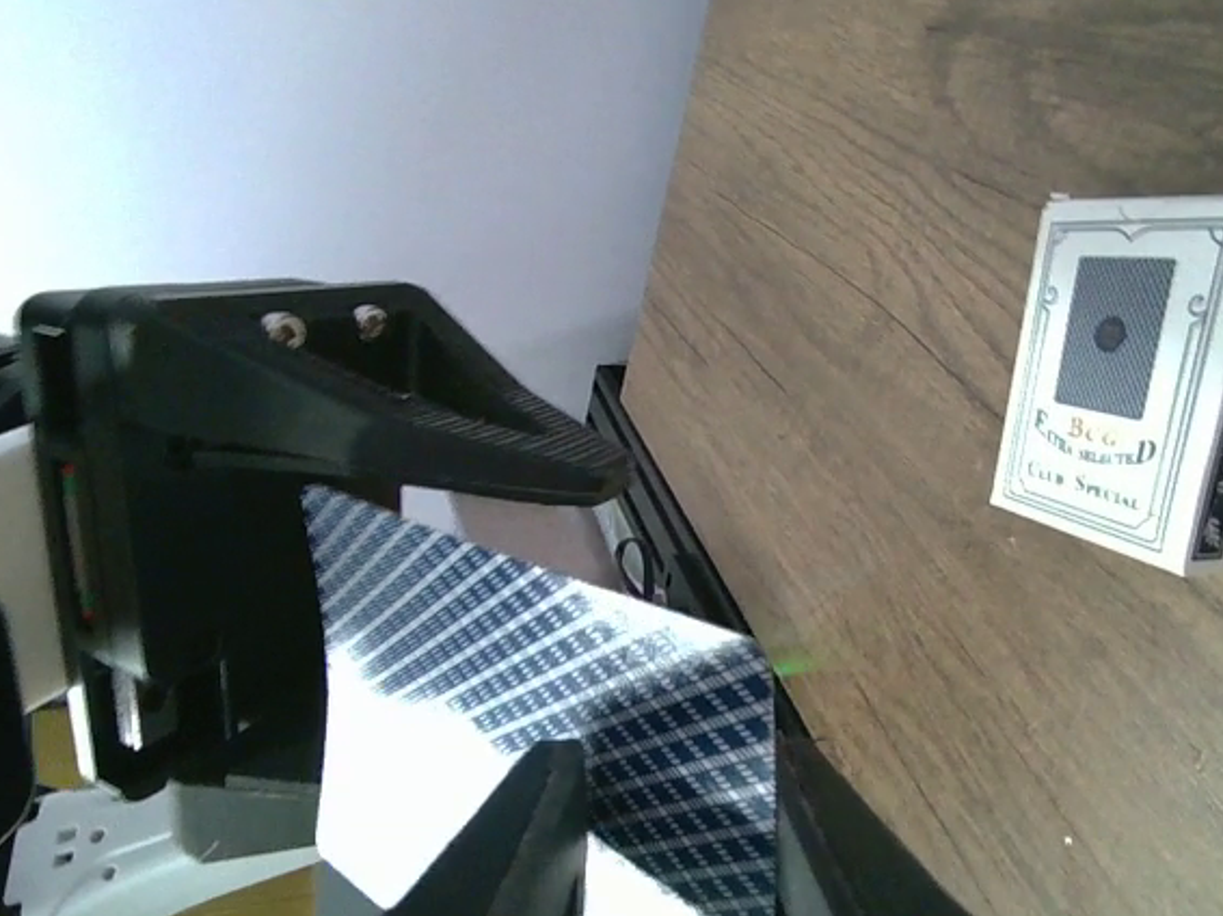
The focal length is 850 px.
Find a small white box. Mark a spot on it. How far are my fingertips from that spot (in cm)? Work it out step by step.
Where the fingertips would meet: pixel (670, 786), depth ≈ 9.5 cm
Small white box: pixel (1163, 297), depth ≈ 20.6 cm
Ahead = object depth − fingertip depth = 20.6 − 9.5 = 11.1 cm
Right of the fingertips ≈ 12.3 cm
Down from the fingertips ≈ -8.0 cm
Distance = √(ahead² + right² + down²) = √(11.1² + 12.3² + (-8.0)²) = 18.4 cm
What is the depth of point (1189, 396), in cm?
20.1
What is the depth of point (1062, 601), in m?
0.259
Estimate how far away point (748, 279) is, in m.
0.437
